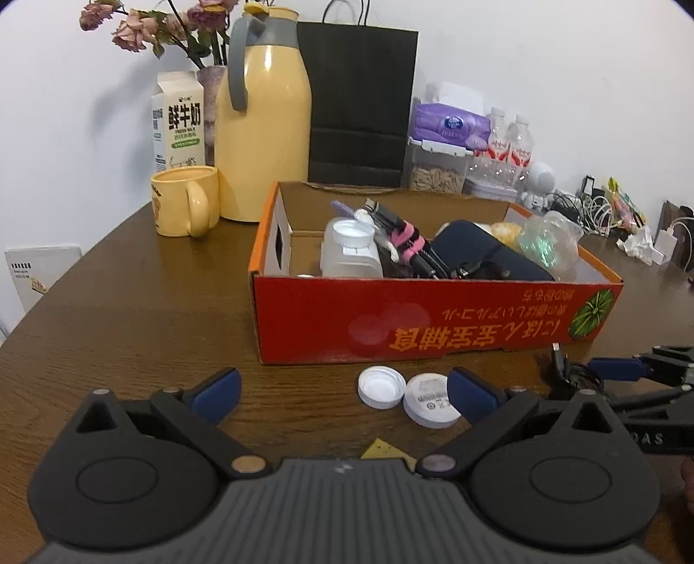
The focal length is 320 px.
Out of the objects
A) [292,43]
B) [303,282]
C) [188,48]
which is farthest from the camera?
[188,48]

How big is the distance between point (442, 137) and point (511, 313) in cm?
39.8

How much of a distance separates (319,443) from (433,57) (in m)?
0.69

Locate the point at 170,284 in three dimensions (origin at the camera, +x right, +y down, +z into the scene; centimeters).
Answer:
(-17.0, -0.5, 28.4)

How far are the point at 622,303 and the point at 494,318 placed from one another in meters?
0.32

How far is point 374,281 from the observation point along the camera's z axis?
180mm

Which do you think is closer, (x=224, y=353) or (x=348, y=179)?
(x=224, y=353)

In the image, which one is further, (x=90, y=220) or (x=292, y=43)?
(x=90, y=220)

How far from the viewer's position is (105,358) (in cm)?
19.2

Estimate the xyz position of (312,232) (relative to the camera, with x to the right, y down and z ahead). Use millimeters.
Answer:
(-40, -71, 398)

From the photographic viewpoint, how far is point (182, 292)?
0.28 meters

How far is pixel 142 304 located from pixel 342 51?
0.48 metres

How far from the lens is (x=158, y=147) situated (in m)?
0.43

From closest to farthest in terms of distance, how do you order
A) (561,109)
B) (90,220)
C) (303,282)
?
(303,282) < (561,109) < (90,220)

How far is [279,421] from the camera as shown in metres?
0.17

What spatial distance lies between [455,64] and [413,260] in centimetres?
56.5

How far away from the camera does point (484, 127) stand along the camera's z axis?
0.47 meters

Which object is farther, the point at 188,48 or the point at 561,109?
the point at 561,109

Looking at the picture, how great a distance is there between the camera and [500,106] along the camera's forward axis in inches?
22.67

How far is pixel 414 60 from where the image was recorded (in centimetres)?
43.2

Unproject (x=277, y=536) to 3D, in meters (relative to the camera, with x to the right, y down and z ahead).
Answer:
(-0.011, 0.039, 0.040)

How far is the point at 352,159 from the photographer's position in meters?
0.53

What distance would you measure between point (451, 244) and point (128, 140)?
0.71 m
